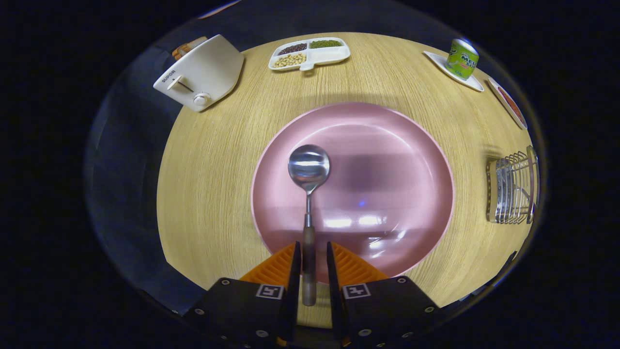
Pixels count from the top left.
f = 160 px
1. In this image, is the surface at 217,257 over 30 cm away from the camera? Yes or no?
no
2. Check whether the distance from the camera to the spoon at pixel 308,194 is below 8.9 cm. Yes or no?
no
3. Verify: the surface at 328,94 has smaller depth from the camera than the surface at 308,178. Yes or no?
no
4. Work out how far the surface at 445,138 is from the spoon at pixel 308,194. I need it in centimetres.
about 19.5 cm
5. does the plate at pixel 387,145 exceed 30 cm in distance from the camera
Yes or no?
no
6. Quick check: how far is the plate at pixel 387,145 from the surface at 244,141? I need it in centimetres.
about 19.0 cm
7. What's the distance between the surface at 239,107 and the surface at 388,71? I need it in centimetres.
about 26.7 cm
